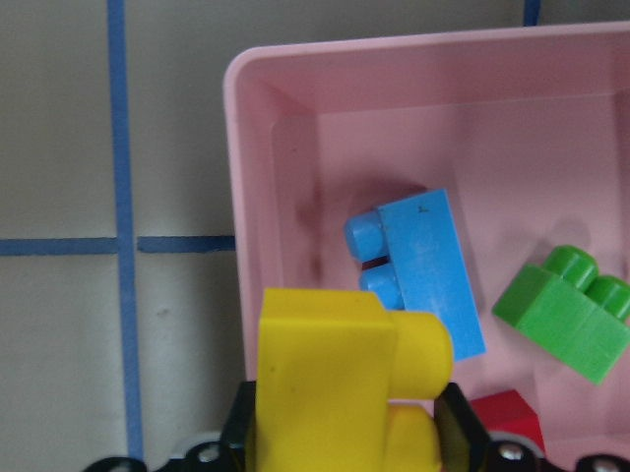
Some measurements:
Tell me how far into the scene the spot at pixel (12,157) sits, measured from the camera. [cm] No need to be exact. 27 centimetres
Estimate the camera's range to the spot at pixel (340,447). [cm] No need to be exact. 13 centimetres
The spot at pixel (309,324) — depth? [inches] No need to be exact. 5 inches
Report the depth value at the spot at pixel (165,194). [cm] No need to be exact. 28 centimetres
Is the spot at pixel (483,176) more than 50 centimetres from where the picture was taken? No
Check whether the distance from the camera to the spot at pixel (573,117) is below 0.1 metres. No
